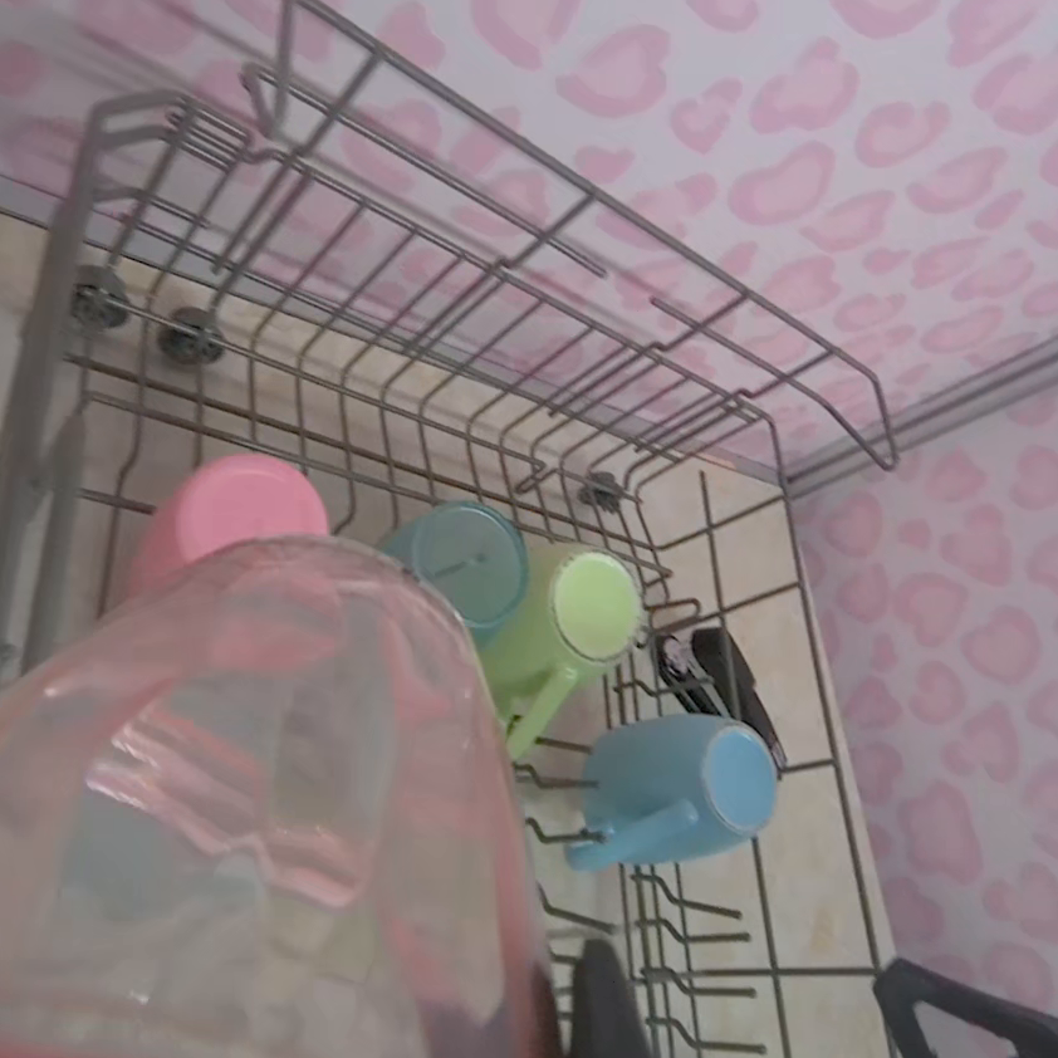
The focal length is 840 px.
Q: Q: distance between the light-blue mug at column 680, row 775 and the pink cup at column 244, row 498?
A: 27.9 centimeters
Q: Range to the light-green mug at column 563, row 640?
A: 42.7 centimeters
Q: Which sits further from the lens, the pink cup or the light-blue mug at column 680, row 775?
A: the light-blue mug
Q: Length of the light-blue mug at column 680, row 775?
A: 11.6 centimeters
